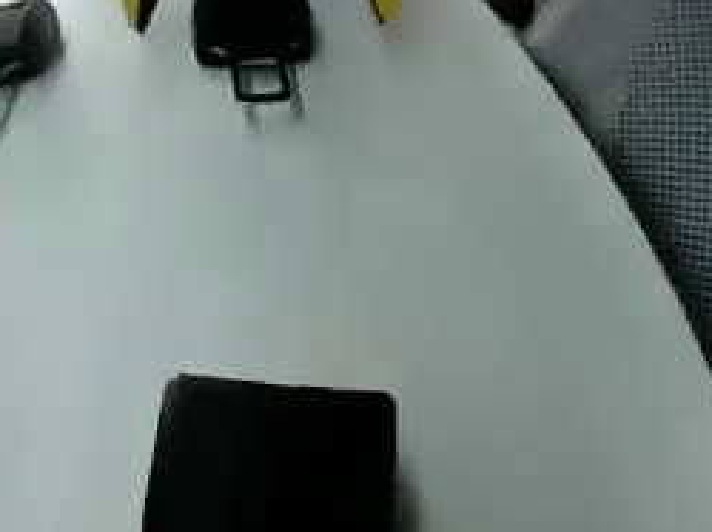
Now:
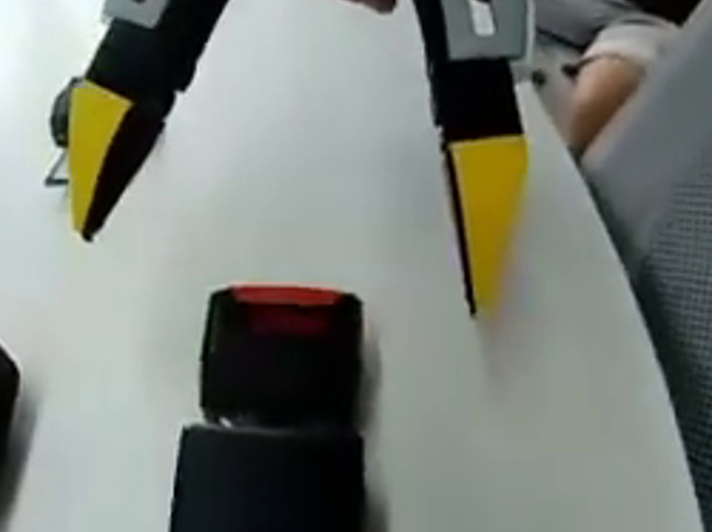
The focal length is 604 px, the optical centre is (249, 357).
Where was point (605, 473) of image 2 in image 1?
[614, 362]
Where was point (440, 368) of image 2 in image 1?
[412, 265]
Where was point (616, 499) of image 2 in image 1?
[632, 389]
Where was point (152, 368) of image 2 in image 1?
[79, 312]
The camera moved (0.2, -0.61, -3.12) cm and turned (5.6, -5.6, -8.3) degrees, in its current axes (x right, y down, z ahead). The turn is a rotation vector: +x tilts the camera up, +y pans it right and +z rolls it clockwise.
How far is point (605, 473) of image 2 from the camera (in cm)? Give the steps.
Match in image 1: (614, 362)
Lens distortion: too large to triangulate
Estimated depth ≈ 17.6 cm
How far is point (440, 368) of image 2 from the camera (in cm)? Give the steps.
Match in image 1: (412, 265)
Lens distortion: small
Corrected for the turn = (412, 265) rotated by (-5.6, 5.6, 8.3) degrees = (483, 352)
Disparity in x = 483 - 440 = 43 px
Pixels from centre = 483 - 249 = 234 px
Depth = (focal length * move right - pixels from centre * move ahead) / disparity = (604 * 0.2 - 234 * (-3.12)) / 43 = (120.8 - (-730.08)) / 43 = 850.88 / 43 = 19.8 cm
